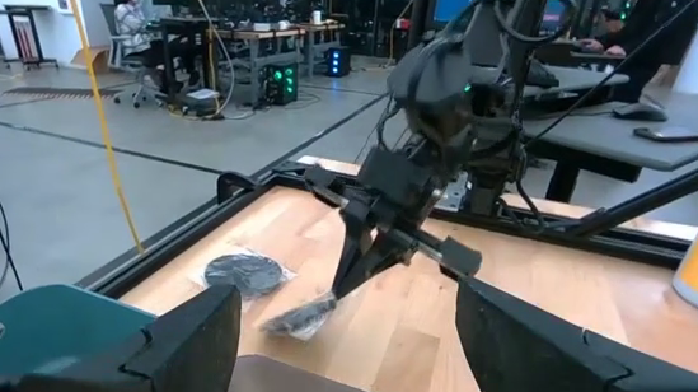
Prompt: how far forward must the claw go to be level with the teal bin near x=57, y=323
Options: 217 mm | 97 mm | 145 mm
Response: 217 mm

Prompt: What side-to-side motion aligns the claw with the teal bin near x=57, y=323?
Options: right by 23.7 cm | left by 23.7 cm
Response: left by 23.7 cm

